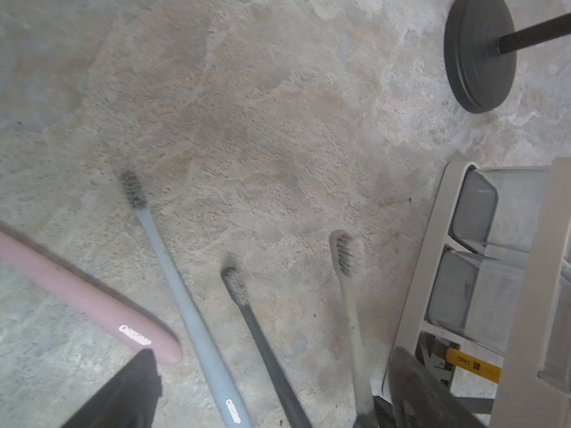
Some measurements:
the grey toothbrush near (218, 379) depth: 0.180 m
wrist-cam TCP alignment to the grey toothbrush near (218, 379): Left by 0.035 m, down by 0.089 m
